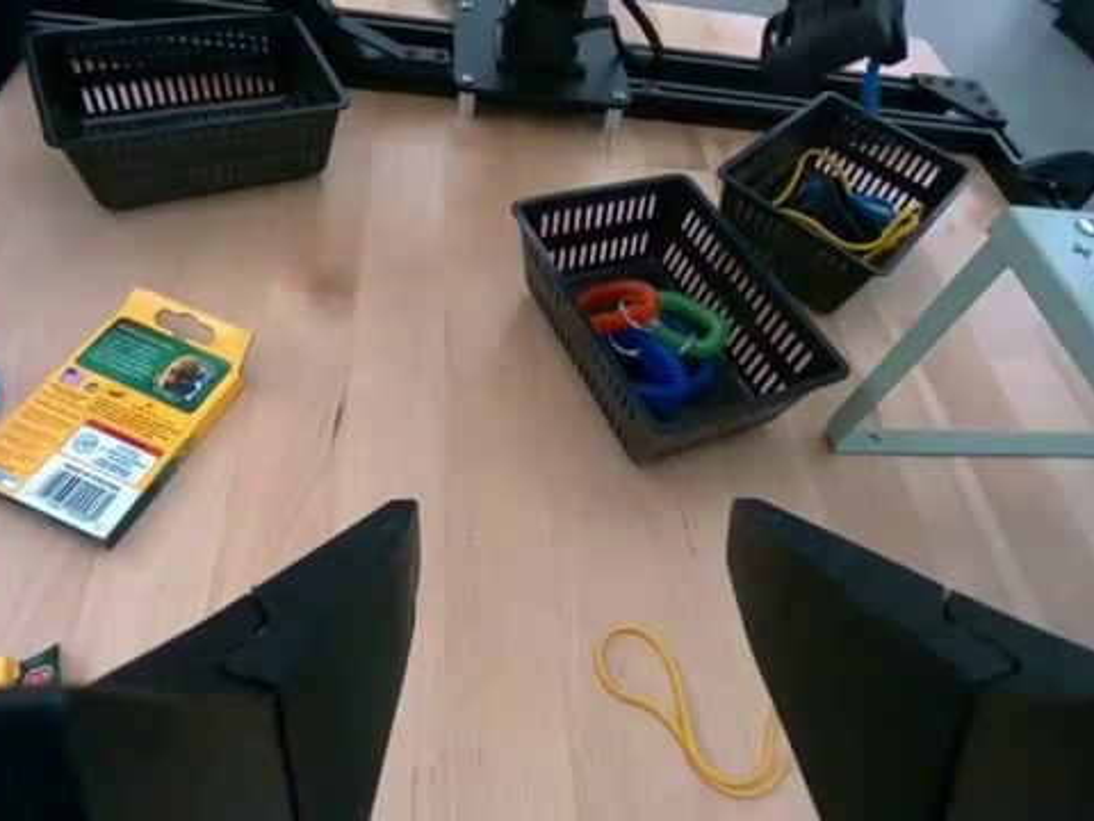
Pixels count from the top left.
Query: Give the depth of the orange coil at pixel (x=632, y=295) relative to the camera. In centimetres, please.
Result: 39.1
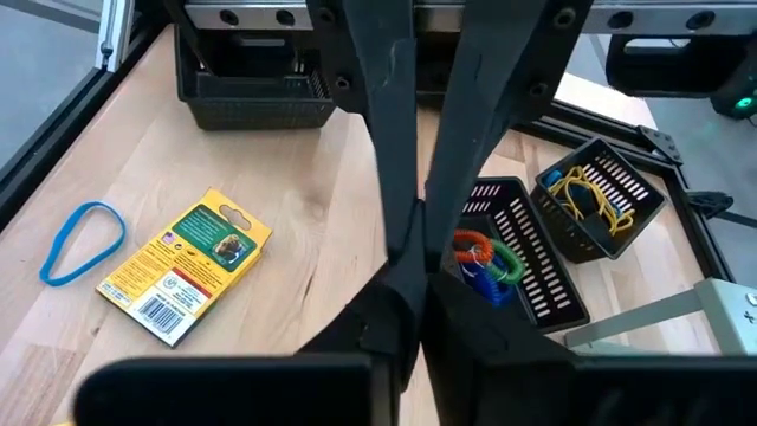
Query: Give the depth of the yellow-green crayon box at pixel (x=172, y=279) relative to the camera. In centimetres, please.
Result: 29.0
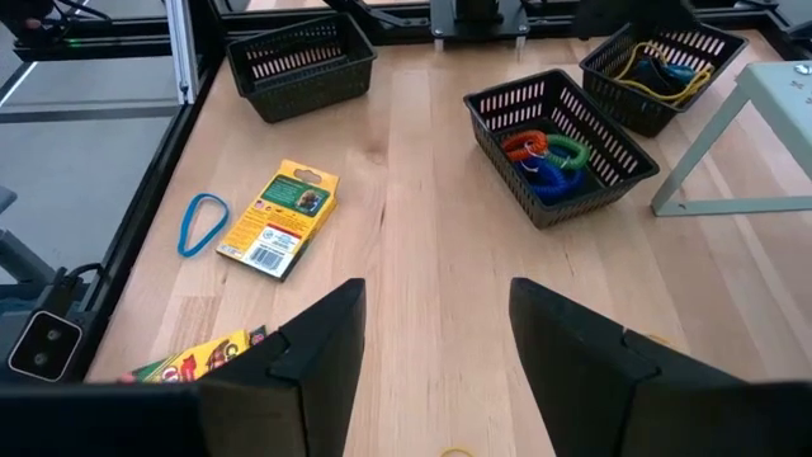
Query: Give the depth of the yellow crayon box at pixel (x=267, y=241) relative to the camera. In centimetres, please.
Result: 37.2
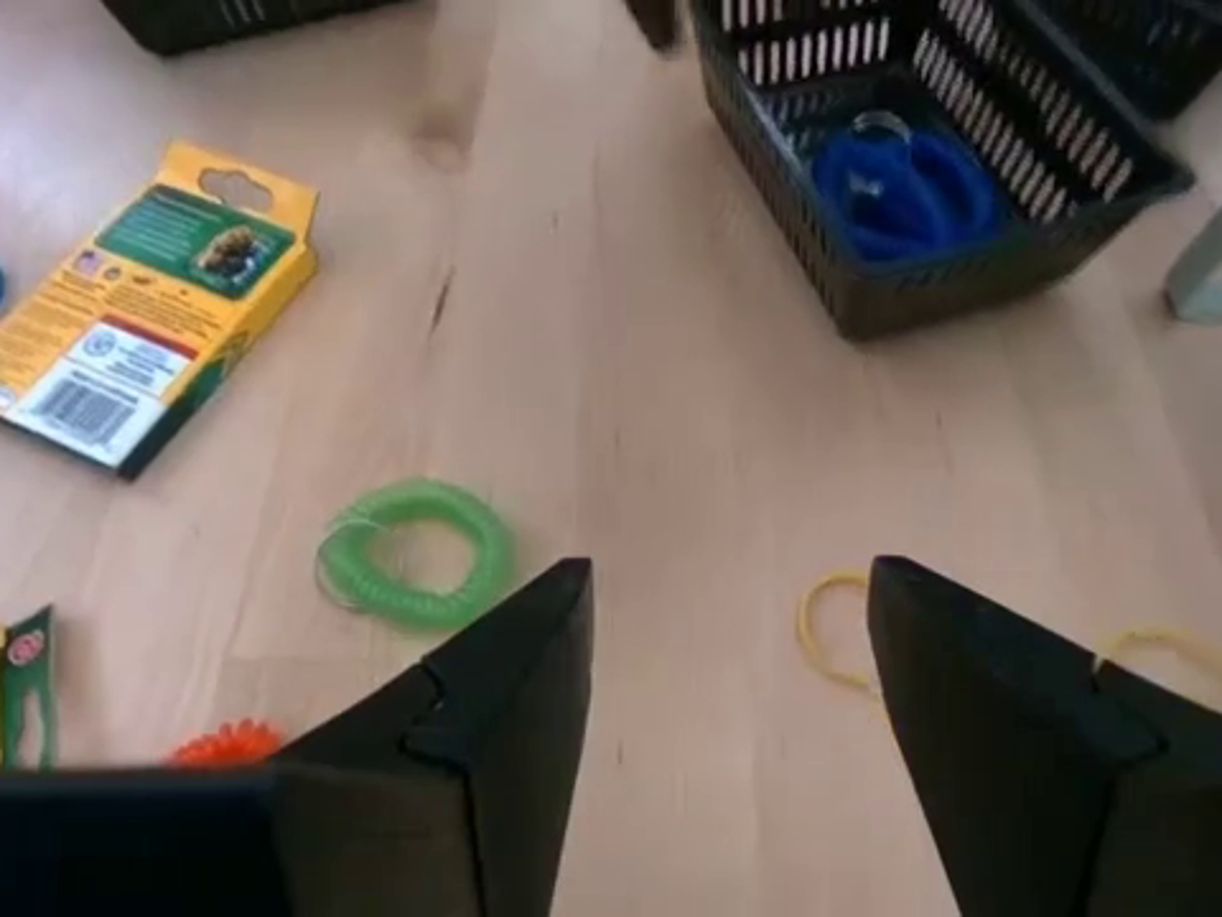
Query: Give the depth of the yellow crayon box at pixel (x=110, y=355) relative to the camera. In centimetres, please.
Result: 25.9
